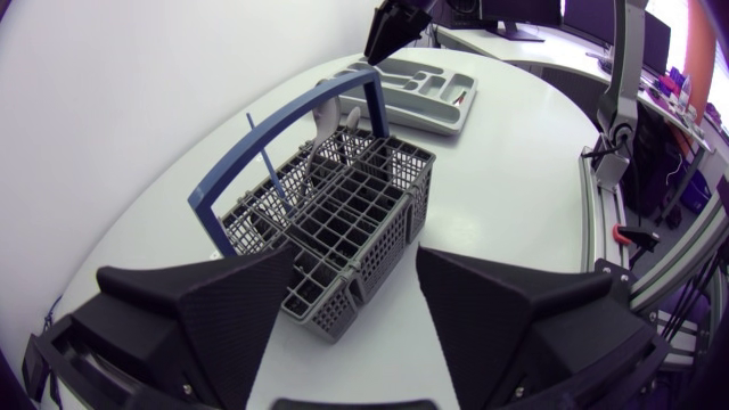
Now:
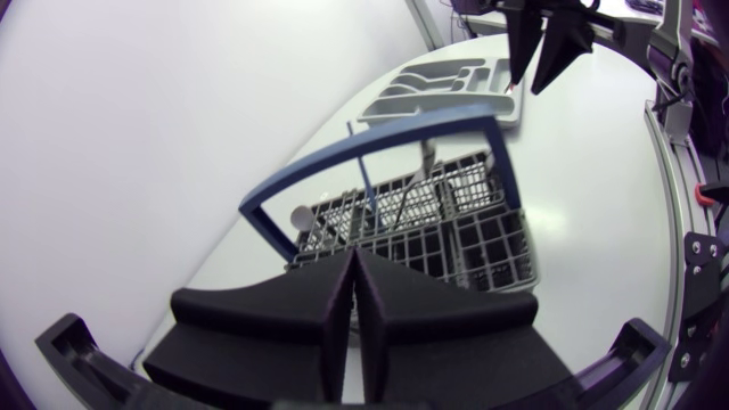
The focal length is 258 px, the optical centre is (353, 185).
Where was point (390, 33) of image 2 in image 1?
[358, 21]
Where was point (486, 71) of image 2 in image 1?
[442, 80]
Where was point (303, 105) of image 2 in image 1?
[257, 67]
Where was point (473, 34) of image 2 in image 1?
[437, 44]
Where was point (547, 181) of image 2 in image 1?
[474, 188]
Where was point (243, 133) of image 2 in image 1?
[194, 81]
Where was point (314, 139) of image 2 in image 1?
[259, 102]
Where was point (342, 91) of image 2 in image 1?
[297, 63]
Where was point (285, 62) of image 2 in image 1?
[253, 21]
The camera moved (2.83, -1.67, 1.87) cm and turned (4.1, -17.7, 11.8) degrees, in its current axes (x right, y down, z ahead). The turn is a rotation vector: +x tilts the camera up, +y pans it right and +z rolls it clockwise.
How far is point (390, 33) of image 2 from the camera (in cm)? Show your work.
In image 1: (358, 21)
Lens distortion: too large to triangulate
Depth ≈ 103.9 cm
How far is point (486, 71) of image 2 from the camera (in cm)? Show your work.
In image 1: (442, 80)
Lens distortion: too large to triangulate
Depth ≈ 50.8 cm
